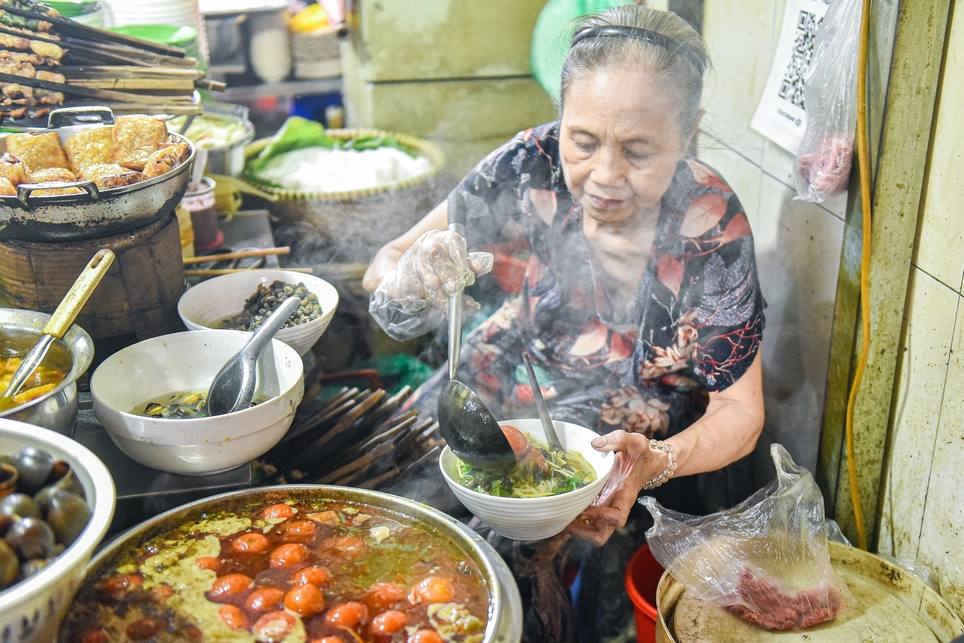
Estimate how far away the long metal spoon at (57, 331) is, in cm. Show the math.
Edges: (109, 249), (9, 397)
True span across the view ~ 43.1 cm
Apparent span = sqrt((109 - 9)**2 + (397 - 249)**2) = 179 px
Focal length ~ 800 px
Depth = focal length * true span / apparent span = 800 * 43.1 / 179 = 192.6 cm
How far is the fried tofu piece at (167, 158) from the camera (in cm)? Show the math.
Edges: (141, 172), (187, 151)
True span across the view ~ 14.7 cm
Apparent span = sqrt((187 - 141)**2 + (172 - 151)**2) = 51 px
Depth = focal length * true span / apparent span = 800 * 14.7 / 51 = 230.6 cm
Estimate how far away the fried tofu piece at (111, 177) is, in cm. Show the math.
Edges: (78, 176), (144, 176)
True span across the view ~ 18.5 cm
Apparent span = 144 - 78 = 66 px
Depth = focal length * true span / apparent span = 800 * 18.5 / 66 = 224.2 cm
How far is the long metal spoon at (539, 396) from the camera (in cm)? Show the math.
Edges: (522, 353), (558, 451)
True span across the view ~ 28.6 cm
Apparent span = sqrt((558 - 522)**2 + (451 - 353)**2) = 104 px
Depth = focal length * true span / apparent span = 800 * 28.6 / 104 = 220.0 cm
